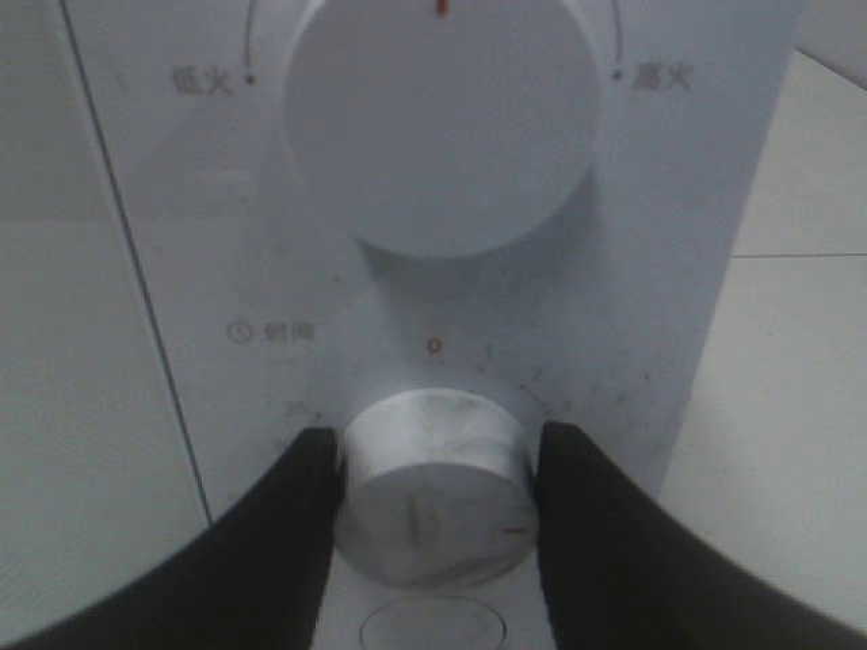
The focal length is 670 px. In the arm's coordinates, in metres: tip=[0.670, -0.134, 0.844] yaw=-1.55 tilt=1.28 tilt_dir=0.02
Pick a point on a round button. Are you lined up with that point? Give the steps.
Round button: pixel (434, 630)
Going straight down, the gripper lands at: (434, 473)
Gap right in the picture ≈ 0.002 m
Gap up in the picture ≈ 0.002 m
Picture right, in the arm's axes = (cos(yaw), sin(yaw)) = (cos(-1.55), sin(-1.55)) = (0.021, -1.000)
Picture up, in the arm's axes = (-sin(yaw), cos(yaw)) = (1.000, 0.021)
Move = gap right * picture right + gap up * picture up = 0.002 * (0.021, -1.000) + 0.002 * (1.000, 0.021) = (0.002, -0.002) m
Target = tip + move = (0.670, -0.134) + (0.002, -0.002) = (0.672, -0.136) m
Distance to move = sqrt(0.002^2 + (-0.002)^2) = 0.003 m
Lined up (within 0.02 m)? 0.003 < 0.02, so yes
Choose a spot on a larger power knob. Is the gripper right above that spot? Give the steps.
Larger power knob: pixel (439, 122)
Going straight down, the gripper lands at: (434, 473)
Gap right in the picture ≈ -0.001 m
Gap up in the picture ≈ 0.005 m
Picture right, in the arm's axes = (cos(yaw), sin(yaw)) = (cos(-1.55), sin(-1.55)) = (0.021, -1.000)
Picture up, in the arm's axes = (-sin(yaw), cos(yaw)) = (1.000, 0.021)
Move = gap right * picture right + gap up * picture up = -0.001 * (0.021, -1.000) + 0.005 * (1.000, 0.021) = (0.005, 0.001) m
Target = tip + move = (0.670, -0.134) + (0.005, 0.001) = (0.675, -0.133) m
Distance to move = sqrt(0.005^2 + 0.001^2) = 0.005 m
Lined up (within 0.02 m)? 0.005 < 0.02, so yes
